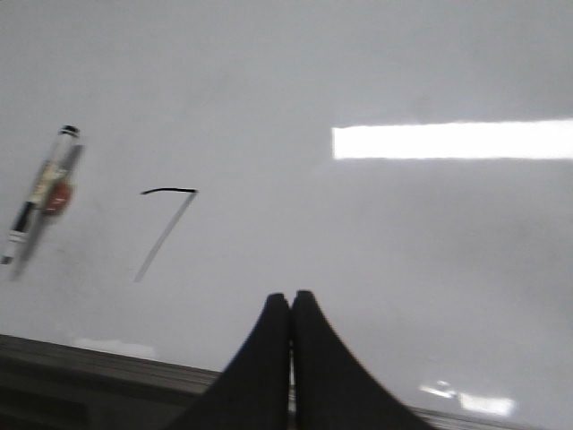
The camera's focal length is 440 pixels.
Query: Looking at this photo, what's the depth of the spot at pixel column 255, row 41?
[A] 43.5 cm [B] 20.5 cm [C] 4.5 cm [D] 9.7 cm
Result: A
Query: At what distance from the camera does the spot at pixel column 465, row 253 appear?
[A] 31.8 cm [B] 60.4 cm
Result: A
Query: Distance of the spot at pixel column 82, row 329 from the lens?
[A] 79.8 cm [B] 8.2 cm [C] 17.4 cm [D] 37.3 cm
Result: D
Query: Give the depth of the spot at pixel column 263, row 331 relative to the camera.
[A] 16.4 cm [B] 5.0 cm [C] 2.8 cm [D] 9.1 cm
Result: D
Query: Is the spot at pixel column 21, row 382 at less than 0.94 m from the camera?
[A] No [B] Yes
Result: B
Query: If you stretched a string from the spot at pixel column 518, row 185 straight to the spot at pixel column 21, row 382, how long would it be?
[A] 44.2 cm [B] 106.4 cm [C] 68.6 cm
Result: A
